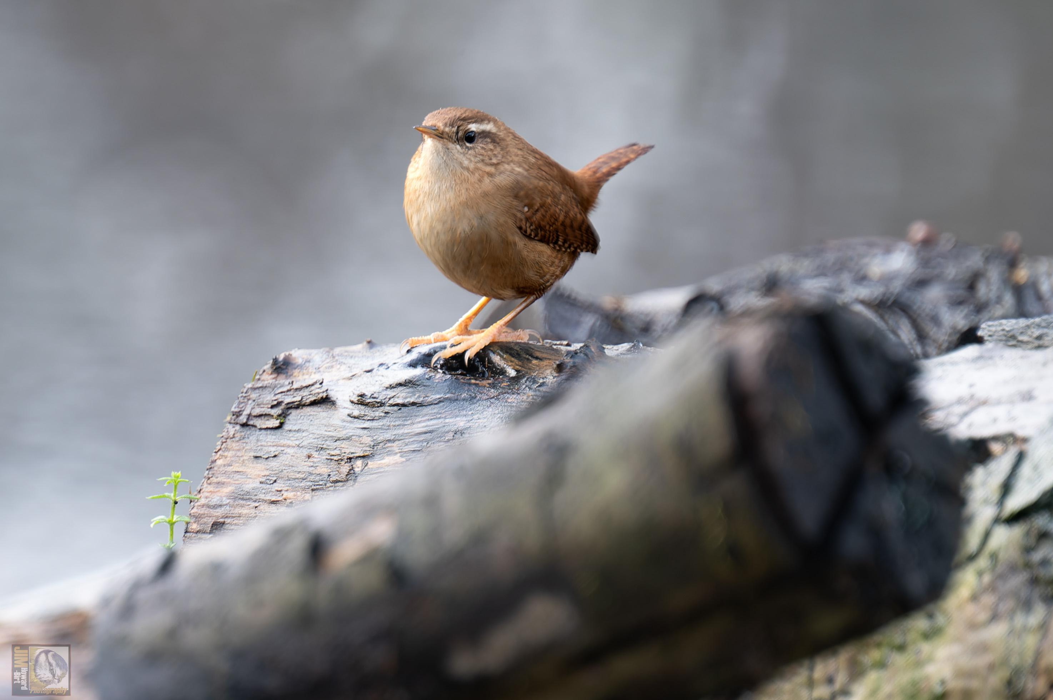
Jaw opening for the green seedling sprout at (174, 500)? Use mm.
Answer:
16 millimeters
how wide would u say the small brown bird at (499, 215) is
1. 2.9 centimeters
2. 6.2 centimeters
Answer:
2
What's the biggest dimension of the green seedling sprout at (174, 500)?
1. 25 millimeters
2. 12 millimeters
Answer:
1
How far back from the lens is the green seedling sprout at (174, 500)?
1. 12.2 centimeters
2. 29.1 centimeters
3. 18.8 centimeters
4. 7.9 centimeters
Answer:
2
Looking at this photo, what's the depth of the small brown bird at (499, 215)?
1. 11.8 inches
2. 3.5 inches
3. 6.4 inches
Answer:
1
